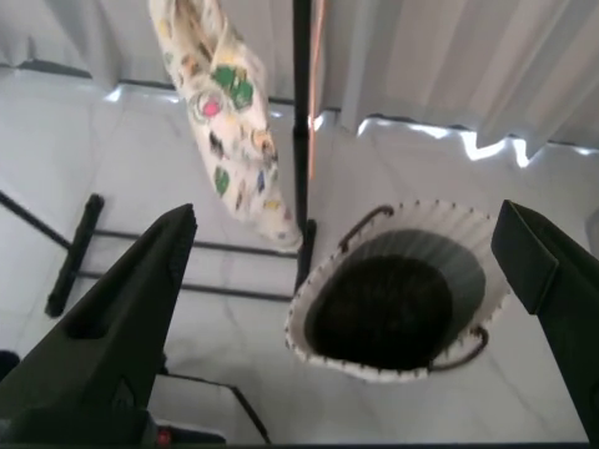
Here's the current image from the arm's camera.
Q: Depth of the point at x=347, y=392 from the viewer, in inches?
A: 44.1 inches
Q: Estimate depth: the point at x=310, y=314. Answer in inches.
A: 36.6 inches
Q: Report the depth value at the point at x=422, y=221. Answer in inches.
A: 36.5 inches
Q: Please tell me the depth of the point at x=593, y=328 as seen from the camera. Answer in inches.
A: 5.3 inches
